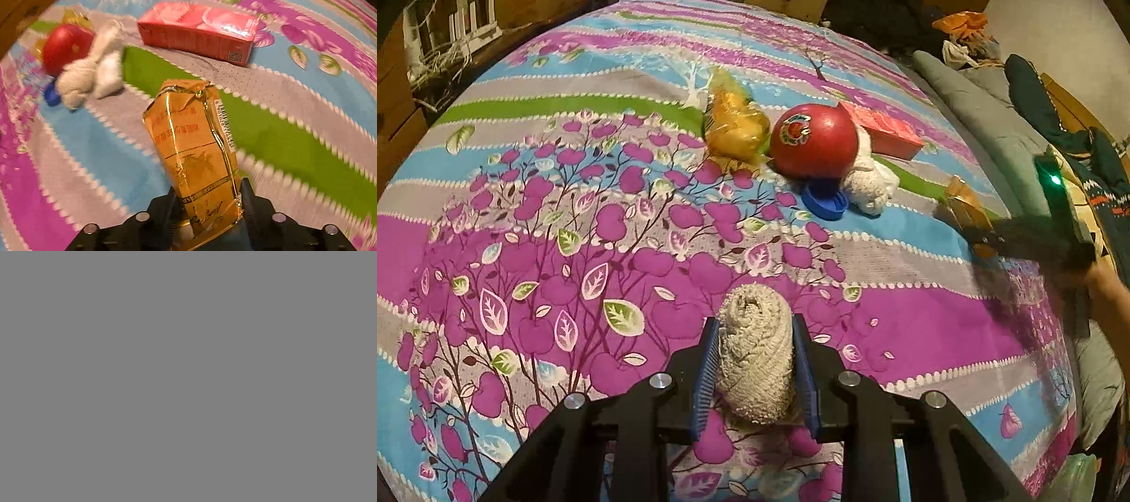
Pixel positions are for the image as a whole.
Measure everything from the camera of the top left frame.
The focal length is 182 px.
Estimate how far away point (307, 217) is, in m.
0.120
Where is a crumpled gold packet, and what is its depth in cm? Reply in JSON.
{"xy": [190, 142], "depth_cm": 9.6}
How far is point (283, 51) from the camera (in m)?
0.182
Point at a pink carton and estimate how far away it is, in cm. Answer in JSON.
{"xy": [199, 28], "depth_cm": 14.7}
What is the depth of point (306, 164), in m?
0.135
